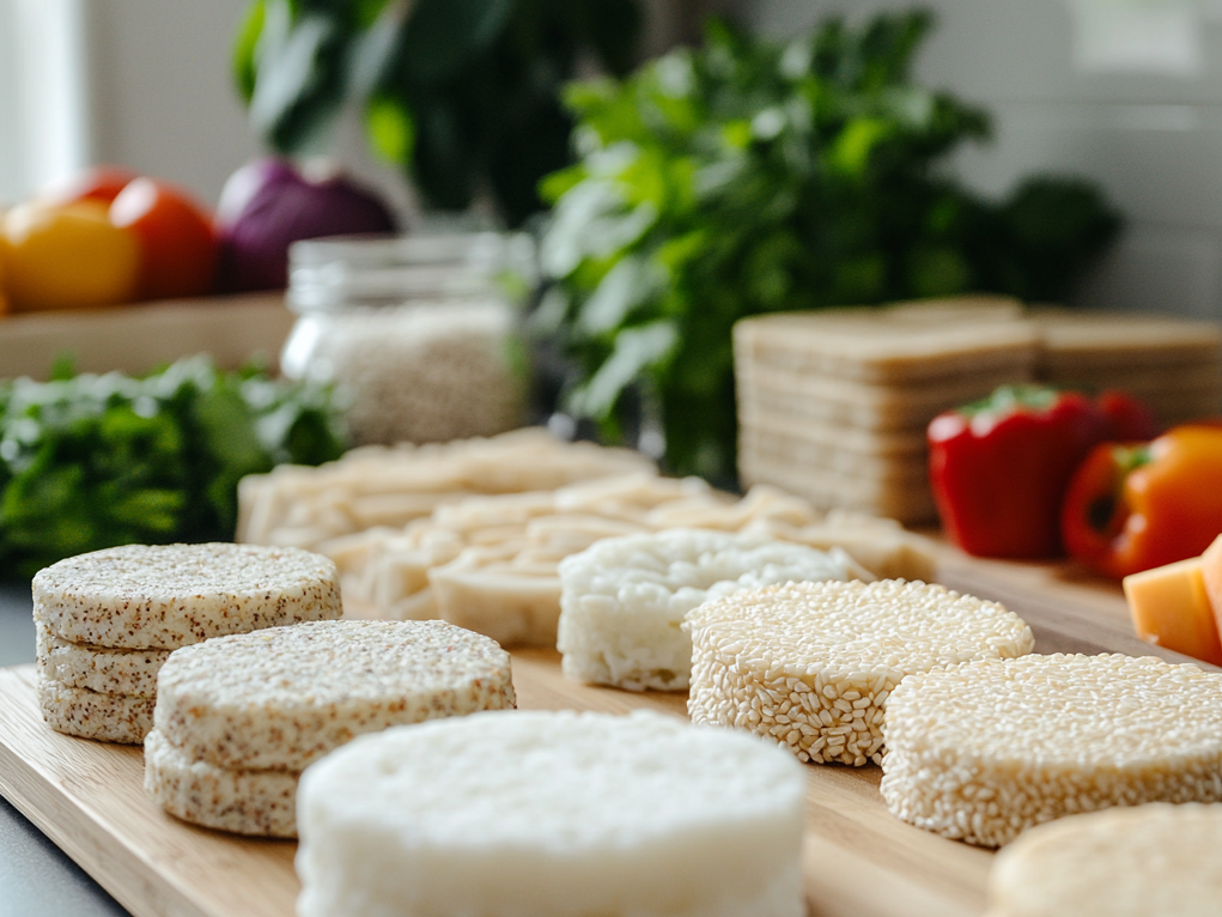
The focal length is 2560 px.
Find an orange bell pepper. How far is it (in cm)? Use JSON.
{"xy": [1202, 496], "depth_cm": 75.5}
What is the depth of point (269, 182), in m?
1.050
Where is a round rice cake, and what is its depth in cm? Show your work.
Pixel: (552, 856)
Edge pixels: (296, 861), (797, 851)
Span in pixels = √((797 - 296)² + (861 - 851)²) = 501 px
Actual span ≈ 10.3 cm
Distance from the camera = focal length × actual span / span in pixels = 2560 × 10.3 / 501 = 52.6 cm
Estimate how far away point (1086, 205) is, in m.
0.915
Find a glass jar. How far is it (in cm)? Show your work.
Pixel: (409, 333)
Edge pixels: (287, 289), (526, 375)
Span in pixels = √((526 - 287)² + (375 - 289)²) = 254 px
Actual span ≈ 9.2 cm
Distance from the camera = focal length × actual span / span in pixels = 2560 × 9.2 / 254 = 92.7 cm
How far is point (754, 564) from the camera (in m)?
0.688
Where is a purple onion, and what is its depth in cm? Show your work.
Pixel: (285, 219)
Edge pixels: (220, 240), (374, 193)
Span in pixels = √((374 - 220)² + (240 - 193)²) = 161 px
Actual span ≈ 6.6 cm
Distance from the camera = focal length × actual span / span in pixels = 2560 × 6.6 / 161 = 104.9 cm
